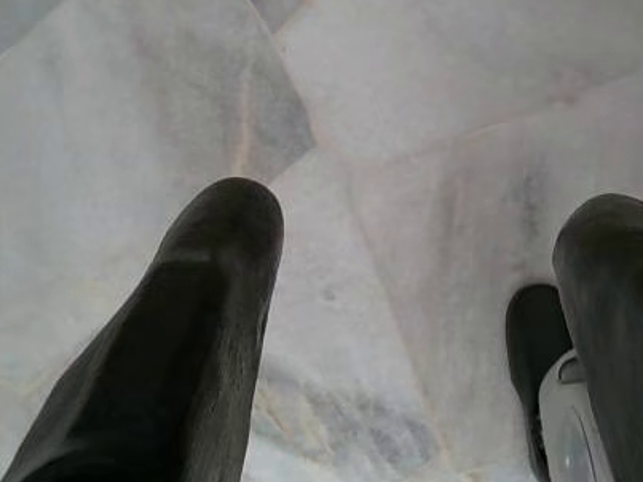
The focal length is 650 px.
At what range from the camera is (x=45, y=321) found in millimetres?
756

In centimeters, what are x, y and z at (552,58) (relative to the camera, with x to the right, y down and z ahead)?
(23.1, -18.3, 61.8)

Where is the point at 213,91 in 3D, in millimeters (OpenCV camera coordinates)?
(-117, -162, 701)

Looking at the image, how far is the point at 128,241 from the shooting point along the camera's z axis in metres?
0.727

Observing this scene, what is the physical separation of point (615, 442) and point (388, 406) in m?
0.593

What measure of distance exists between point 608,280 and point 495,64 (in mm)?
594

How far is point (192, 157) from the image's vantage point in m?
0.707

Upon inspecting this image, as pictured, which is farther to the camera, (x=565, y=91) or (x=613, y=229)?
(x=565, y=91)

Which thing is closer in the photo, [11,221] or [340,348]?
[340,348]

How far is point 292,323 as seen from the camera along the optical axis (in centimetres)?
67.9

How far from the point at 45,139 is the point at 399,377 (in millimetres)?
476

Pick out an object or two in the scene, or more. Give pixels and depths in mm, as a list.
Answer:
- marble floor (99, 86): 735 mm

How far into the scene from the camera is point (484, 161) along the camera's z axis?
634mm

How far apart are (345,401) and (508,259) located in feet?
0.714

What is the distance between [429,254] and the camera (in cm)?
64.6

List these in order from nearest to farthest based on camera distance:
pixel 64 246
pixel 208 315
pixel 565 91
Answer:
pixel 208 315 → pixel 565 91 → pixel 64 246

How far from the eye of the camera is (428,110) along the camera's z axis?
646 mm

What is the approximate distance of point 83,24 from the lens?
0.740 meters
